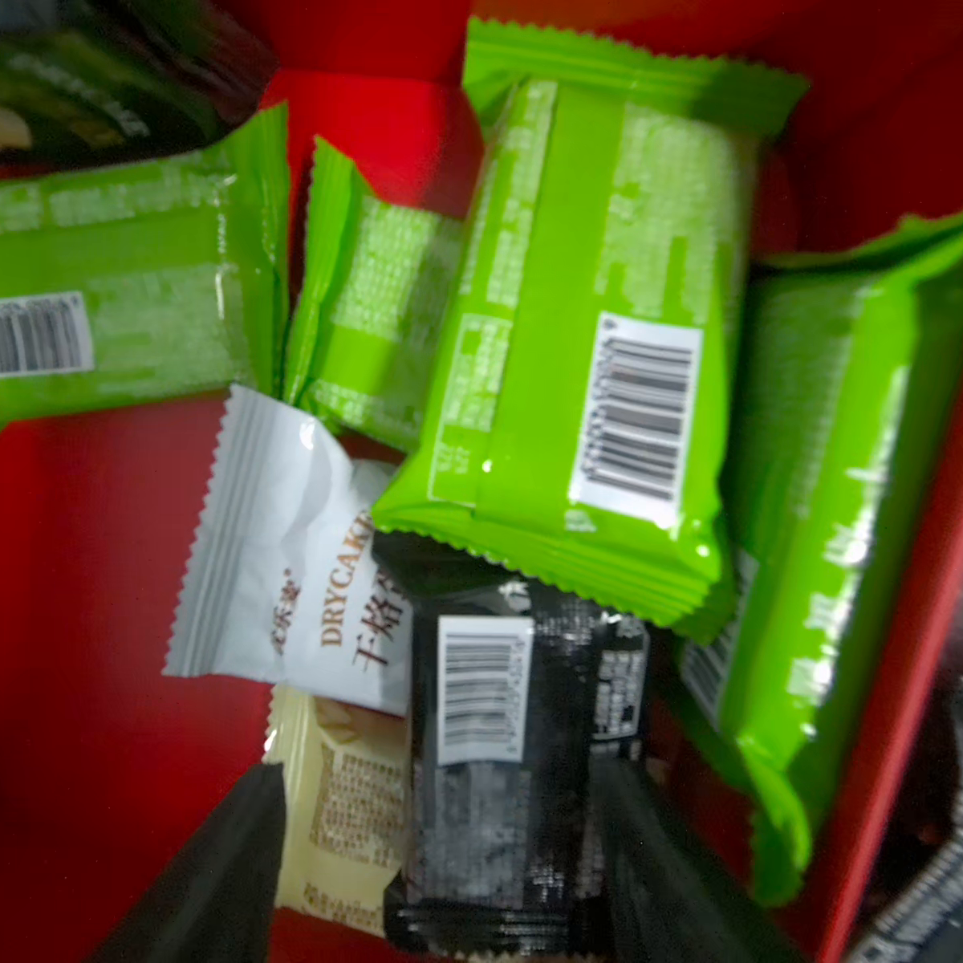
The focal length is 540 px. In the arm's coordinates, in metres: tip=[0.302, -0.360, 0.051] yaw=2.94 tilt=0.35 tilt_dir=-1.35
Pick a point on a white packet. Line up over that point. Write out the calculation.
White packet: pixel (293, 613)
Spot straight below the gripper: (440, 776)
Offset right in the picture ≈ -0.031 m
Offset up in the picture ≈ 0.024 m
Picture right, in the arm's axes = (cos(yaw), sin(yaw)) = (cos(2.94), sin(2.94)) = (-0.980, 0.200)
Picture up, in the arm's axes = (-sin(yaw), cos(yaw)) = (-0.200, -0.980)
Move = offset right * picture right + offset up * picture up = -0.031 * (-0.980, 0.200) + 0.024 * (-0.200, -0.980) = (0.026, -0.030) m
New position = tip + move = (0.302, -0.360) + (0.026, -0.030) = (0.328, -0.390) m
Distance to move = sqrt(0.026^2 + (-0.030)^2) = 0.040 m
Lined up before moving (within 0.02 m)? 0.040 >= 0.02, so no
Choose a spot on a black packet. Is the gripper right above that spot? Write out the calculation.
Black packet: pixel (529, 660)
Spot straight below the gripper: (440, 776)
Offset right in the picture ≈ 0.015 m
Offset up in the picture ≈ 0.021 m
Picture right, in the arm's axes = (cos(yaw), sin(yaw)) = (cos(2.94), sin(2.94)) = (-0.980, 0.200)
Picture up, in the arm's axes = (-sin(yaw), cos(yaw)) = (-0.200, -0.980)
Move = offset right * picture right + offset up * picture up = 0.015 * (-0.980, 0.200) + 0.021 * (-0.200, -0.980) = (-0.019, -0.018) m
New position = tip + move = (0.302, -0.360) + (-0.019, -0.018) = (0.283, -0.378) m
Distance to move = sqrt((-0.019)^2 + (-0.018)^2) = 0.026 m
Lined up (within 0.02 m)? 0.026 >= 0.02, so no
